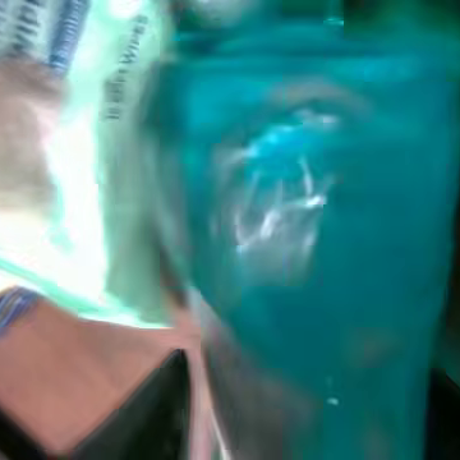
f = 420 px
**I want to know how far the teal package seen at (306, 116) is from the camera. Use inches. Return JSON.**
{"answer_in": 2.3}

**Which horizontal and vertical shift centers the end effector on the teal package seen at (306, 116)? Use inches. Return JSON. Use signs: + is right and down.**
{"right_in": 0.2, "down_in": -2.4}

